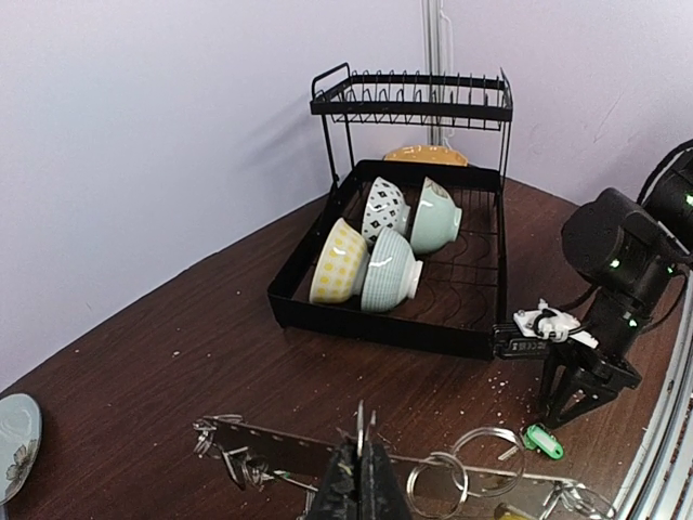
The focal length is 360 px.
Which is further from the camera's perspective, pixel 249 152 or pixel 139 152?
pixel 249 152

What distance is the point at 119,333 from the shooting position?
0.503 metres

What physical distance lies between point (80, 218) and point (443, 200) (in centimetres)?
54.7

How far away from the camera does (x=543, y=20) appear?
54.3 centimetres

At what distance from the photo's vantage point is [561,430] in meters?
0.328

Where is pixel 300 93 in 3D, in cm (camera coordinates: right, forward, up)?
(-10.5, 62.0, 33.0)

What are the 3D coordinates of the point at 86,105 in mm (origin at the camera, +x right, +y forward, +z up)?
(-386, 384, 236)

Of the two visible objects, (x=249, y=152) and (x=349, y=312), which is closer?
(x=349, y=312)

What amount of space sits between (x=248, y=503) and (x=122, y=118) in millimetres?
533

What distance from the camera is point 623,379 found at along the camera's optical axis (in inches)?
9.97

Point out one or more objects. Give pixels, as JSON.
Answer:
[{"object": "keyring", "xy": [544, 441]}]

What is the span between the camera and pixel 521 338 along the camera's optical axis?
0.922 feet

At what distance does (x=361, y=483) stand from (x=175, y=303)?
21.90 inches

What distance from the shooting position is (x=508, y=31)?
0.616 meters

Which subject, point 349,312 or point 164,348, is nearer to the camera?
point 349,312

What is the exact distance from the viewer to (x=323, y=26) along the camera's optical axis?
22.76 inches

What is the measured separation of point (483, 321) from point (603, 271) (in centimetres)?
23.8

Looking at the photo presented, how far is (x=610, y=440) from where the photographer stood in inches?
11.99
